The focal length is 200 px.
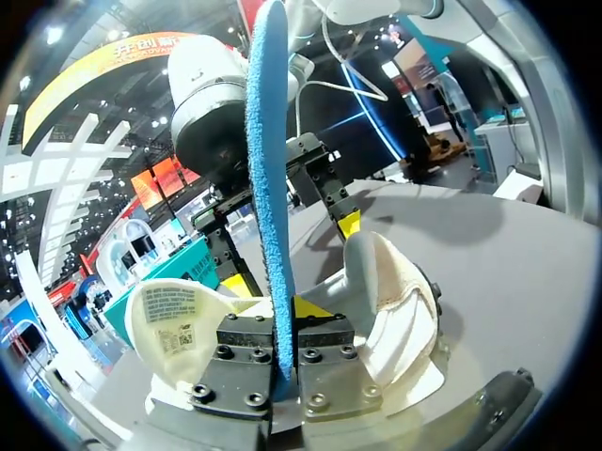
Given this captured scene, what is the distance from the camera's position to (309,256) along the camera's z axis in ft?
1.354

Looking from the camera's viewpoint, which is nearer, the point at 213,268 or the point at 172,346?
the point at 172,346

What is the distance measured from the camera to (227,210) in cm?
18.1

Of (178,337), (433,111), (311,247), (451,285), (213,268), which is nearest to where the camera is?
(178,337)

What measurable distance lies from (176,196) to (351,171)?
20.138ft

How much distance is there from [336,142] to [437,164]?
1955 millimetres

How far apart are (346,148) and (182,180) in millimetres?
6168

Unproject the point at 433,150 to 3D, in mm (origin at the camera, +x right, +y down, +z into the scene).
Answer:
(2466, -1283, 2691)

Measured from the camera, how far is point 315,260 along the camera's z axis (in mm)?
381

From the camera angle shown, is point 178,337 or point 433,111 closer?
point 178,337

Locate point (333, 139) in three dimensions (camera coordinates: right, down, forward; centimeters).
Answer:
(45.5, -94.6, 206.8)

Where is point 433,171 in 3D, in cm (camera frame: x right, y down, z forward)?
(219.0, -81.6, 247.1)

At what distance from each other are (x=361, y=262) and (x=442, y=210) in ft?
0.902

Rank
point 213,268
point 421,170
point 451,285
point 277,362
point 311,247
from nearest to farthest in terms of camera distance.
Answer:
point 277,362
point 451,285
point 311,247
point 213,268
point 421,170

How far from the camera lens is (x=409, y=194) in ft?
1.315

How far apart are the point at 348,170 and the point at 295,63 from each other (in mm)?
1862

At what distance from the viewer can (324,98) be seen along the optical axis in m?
1.917

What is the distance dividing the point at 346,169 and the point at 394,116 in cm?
99.8

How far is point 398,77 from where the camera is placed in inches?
139.10

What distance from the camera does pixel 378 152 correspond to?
84.55 inches

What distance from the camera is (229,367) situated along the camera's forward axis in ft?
0.201

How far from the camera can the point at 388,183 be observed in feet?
1.895

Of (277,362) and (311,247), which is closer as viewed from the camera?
(277,362)
